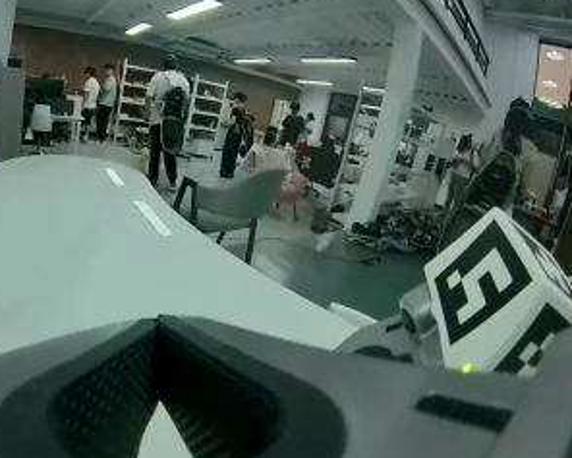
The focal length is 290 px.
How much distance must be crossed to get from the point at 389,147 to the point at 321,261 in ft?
5.373

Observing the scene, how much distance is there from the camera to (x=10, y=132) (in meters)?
0.912

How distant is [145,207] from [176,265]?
9.10 inches

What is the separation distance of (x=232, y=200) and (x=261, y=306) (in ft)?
3.140

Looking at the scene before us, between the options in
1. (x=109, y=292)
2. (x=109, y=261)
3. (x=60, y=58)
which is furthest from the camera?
(x=60, y=58)

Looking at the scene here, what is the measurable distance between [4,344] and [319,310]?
1.375 feet

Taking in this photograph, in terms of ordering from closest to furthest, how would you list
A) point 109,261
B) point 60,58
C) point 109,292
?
point 109,292
point 109,261
point 60,58

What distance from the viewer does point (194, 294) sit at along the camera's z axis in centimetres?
39.4

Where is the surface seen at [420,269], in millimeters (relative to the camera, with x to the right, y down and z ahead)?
(1392, 428, 3248)

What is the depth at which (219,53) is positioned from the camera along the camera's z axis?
15.617 ft

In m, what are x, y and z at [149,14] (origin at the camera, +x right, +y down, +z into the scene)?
(-1.906, -3.484, 3.583)

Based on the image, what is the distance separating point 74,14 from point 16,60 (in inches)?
145.28

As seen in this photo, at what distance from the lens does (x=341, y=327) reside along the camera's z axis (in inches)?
18.01

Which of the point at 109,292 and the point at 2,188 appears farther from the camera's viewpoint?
the point at 2,188

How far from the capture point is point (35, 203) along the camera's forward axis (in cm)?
41.4

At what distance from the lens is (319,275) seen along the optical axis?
2477mm

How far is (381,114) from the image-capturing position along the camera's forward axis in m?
3.453

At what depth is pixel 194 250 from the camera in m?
0.500

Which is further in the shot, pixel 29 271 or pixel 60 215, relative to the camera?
pixel 60 215

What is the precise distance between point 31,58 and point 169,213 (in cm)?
498.0

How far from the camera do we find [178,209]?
1.433 m

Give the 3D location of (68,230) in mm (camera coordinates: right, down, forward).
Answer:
(-346, 15, 390)

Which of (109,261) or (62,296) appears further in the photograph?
(109,261)
